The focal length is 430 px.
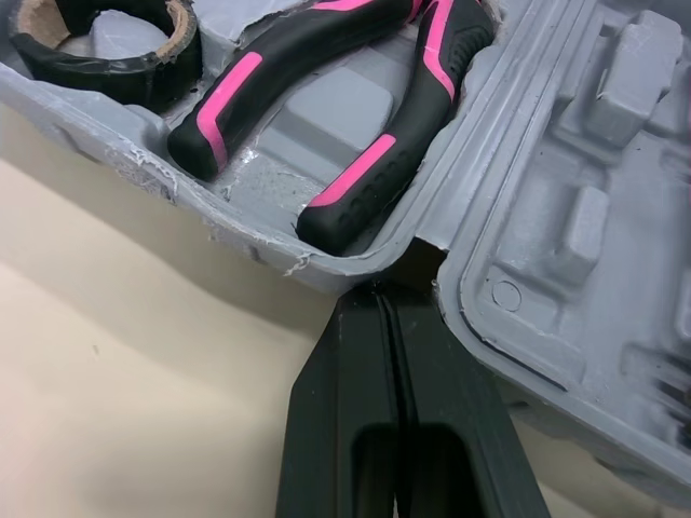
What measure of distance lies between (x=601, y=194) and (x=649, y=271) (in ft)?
0.07

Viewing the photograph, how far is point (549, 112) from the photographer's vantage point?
10.9 centimetres

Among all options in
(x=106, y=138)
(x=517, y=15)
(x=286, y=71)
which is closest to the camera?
(x=106, y=138)

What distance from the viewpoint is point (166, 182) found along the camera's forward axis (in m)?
0.08

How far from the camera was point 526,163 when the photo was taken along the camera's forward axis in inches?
3.85

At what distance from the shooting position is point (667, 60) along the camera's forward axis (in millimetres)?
124

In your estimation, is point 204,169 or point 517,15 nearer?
point 204,169

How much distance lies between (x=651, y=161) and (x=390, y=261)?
0.10 meters

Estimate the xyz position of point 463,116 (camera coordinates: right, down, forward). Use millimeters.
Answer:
(30, -35, 102)

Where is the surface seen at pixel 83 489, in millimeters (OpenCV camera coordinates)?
(-49, 44, 80)

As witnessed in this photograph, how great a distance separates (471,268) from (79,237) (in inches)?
3.52

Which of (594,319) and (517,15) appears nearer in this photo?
(594,319)

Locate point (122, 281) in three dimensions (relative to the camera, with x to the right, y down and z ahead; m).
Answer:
(-0.051, 0.005, 0.098)

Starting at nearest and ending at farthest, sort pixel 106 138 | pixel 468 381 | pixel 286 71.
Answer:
pixel 468 381 < pixel 106 138 < pixel 286 71

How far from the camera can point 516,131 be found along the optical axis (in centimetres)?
10.1

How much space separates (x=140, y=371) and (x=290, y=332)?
0.109 ft

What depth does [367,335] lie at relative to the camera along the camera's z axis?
6.7cm

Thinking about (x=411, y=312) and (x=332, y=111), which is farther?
(x=332, y=111)

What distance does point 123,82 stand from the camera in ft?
0.32

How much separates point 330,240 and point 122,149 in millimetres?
46

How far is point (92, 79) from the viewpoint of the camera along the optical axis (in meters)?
0.09

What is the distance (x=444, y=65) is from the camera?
0.360ft

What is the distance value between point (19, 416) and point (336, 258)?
0.07 metres
